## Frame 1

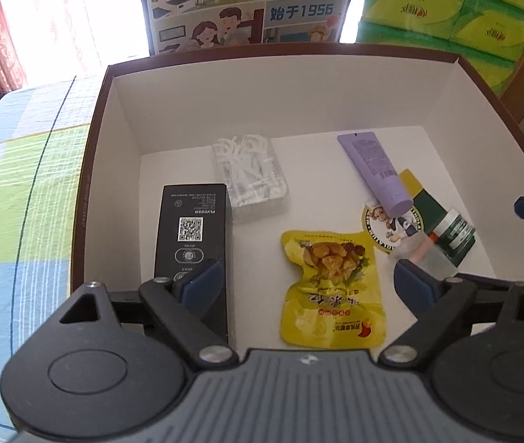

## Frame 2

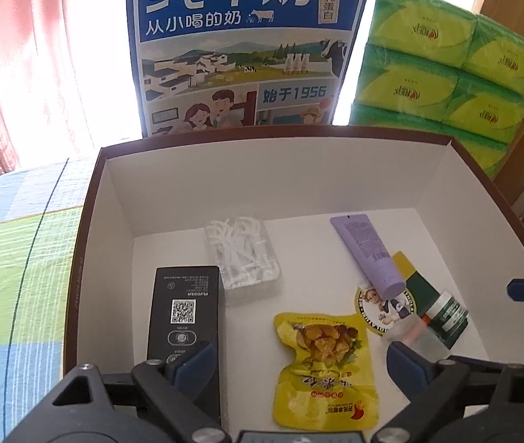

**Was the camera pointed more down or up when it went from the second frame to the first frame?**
down

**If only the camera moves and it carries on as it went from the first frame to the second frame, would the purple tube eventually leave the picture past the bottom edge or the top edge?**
the bottom edge

